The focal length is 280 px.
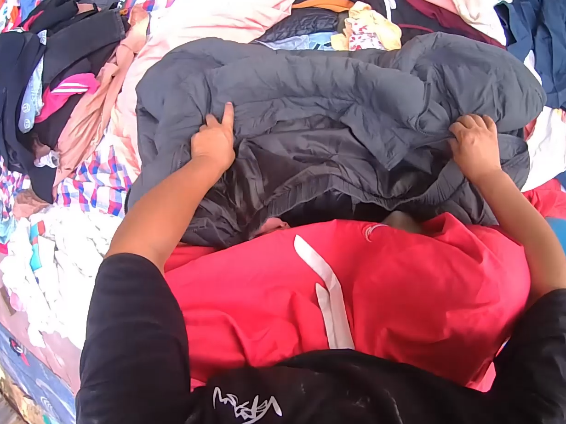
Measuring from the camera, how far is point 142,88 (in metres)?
0.580

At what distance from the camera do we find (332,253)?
1.775ft

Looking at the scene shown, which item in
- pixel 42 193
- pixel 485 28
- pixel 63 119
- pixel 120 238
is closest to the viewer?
pixel 120 238

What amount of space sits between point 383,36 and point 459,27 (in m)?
0.196

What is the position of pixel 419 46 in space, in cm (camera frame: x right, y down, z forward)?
(27.9, -34.8, 46.3)

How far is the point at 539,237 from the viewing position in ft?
0.942

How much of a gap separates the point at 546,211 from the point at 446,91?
1.811 feet

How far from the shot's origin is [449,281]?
313mm

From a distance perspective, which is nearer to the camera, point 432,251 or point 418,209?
point 432,251

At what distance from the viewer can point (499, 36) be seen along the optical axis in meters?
0.400

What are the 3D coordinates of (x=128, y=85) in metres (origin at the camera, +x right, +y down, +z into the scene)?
(-0.479, -0.392, 0.713)

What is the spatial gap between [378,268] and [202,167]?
1.114 feet

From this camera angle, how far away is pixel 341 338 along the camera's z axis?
0.413m

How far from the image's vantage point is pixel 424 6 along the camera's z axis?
482 mm

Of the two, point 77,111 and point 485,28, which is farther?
point 77,111

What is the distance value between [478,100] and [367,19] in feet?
1.091

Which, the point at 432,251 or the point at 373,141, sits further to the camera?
the point at 373,141

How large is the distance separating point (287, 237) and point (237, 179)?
0.168 meters

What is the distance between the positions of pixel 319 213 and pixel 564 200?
2.695ft

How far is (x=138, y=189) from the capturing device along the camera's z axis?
0.484 metres

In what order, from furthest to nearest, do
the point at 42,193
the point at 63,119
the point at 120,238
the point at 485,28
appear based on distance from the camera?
the point at 42,193 → the point at 63,119 → the point at 485,28 → the point at 120,238

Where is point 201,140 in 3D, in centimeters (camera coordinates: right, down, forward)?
(-15.9, -13.9, 52.1)

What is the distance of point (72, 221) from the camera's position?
3.092 ft
